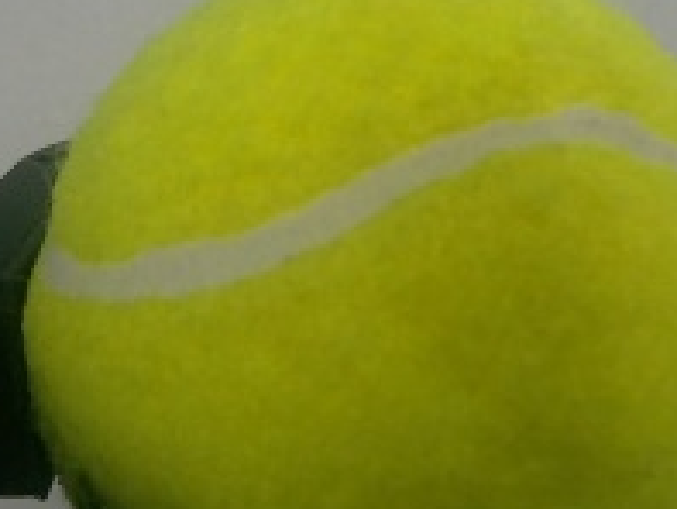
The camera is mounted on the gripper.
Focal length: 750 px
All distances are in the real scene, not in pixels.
The straight-line distance between the point at (500, 32) and the point at (146, 156) is 30 mm.
A string stretched from the point at (493, 276) to the point at (290, 163) would measure 17 mm.
Depth comparison of the point at (520, 431) and the point at (87, 15): the farther is the point at (87, 15).
In camera coordinates, the point at (500, 32) has a depth of 59 mm.
Measured point to point, the point at (32, 335) and the point at (87, 15) are 129 mm apart.
The estimated depth of the point at (146, 156) from the camera is 61 mm.
